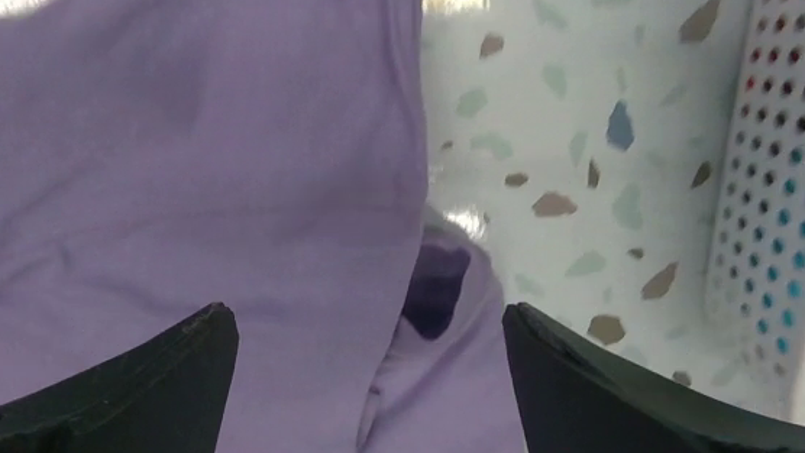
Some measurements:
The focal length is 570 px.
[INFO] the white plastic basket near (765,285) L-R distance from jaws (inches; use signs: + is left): -6
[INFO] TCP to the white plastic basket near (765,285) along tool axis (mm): 47
